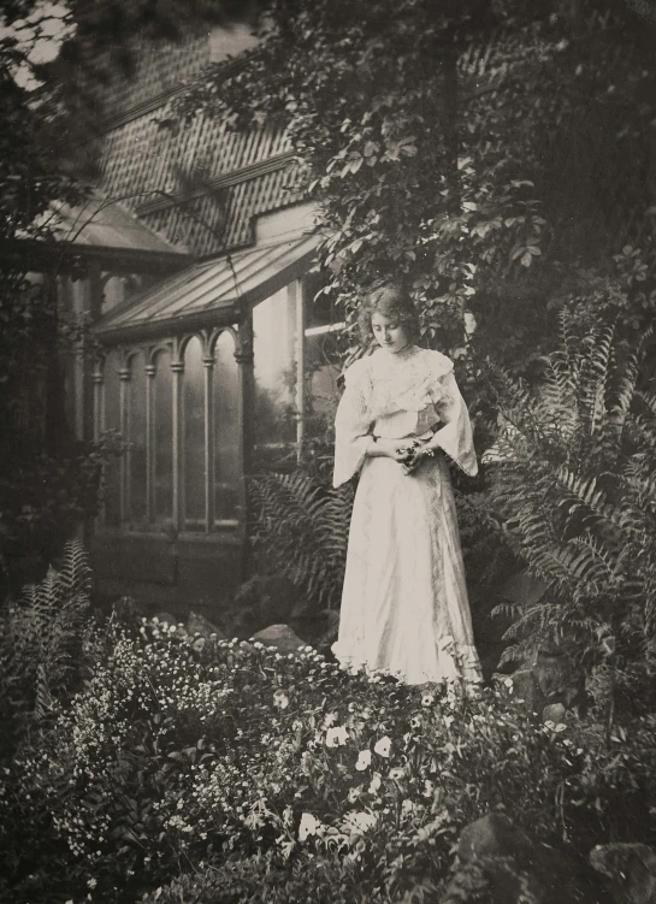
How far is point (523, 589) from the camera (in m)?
4.648
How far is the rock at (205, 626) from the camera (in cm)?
463.7
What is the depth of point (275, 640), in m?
4.641
